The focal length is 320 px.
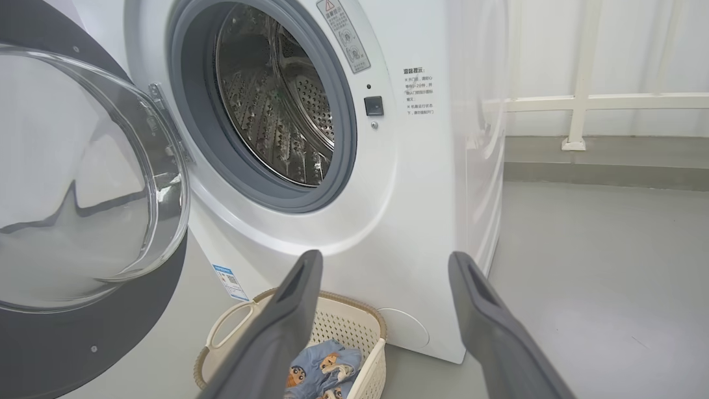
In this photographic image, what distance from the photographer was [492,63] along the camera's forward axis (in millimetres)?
498

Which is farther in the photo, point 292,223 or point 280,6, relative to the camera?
point 292,223

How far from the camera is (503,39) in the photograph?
22.67 inches

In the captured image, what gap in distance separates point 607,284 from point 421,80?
2.113 feet

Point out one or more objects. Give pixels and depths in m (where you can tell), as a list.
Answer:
- white railing [642, 102]: 0.956 m
- door [58, 182]
- basket [363, 390]: 0.432 m
- low ledge [642, 163]: 0.915 m

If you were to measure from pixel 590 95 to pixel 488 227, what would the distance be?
2.469ft

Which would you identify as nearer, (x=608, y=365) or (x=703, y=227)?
(x=608, y=365)

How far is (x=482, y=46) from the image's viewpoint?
1.366ft

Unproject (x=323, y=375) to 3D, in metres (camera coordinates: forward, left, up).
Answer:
(0.521, 0.056, -0.301)

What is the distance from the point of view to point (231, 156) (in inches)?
24.32

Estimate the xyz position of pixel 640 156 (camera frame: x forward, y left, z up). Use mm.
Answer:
(946, -898, 138)

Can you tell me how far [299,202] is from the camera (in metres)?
0.544

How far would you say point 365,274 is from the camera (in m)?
0.522

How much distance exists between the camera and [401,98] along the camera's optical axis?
35.3 centimetres

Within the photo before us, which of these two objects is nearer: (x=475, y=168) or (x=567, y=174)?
(x=475, y=168)

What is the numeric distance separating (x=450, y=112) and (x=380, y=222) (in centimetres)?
17.8

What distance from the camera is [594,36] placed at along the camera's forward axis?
939 mm

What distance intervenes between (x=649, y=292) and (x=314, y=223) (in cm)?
70.0
